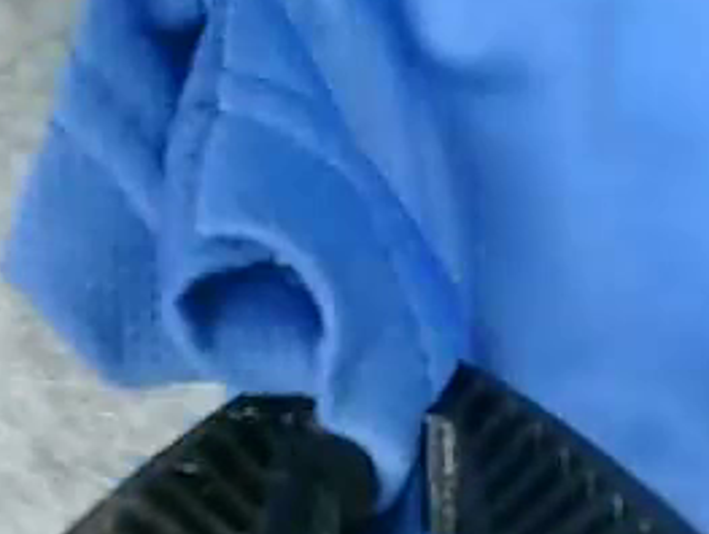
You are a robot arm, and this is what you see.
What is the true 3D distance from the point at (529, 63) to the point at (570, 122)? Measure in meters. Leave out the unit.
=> 0.008
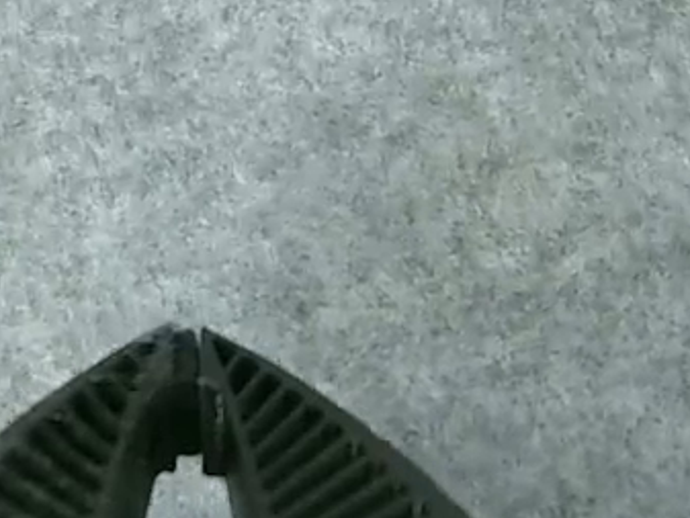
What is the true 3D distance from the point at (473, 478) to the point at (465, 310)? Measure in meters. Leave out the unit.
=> 0.030
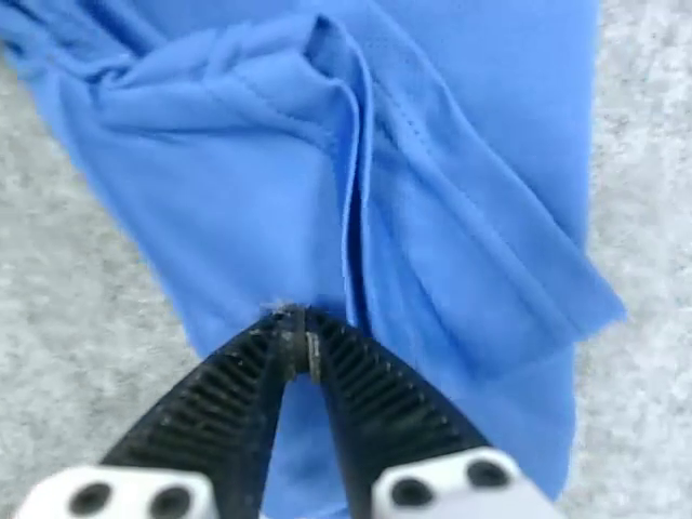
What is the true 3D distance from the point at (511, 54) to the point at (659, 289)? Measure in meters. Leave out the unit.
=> 0.085
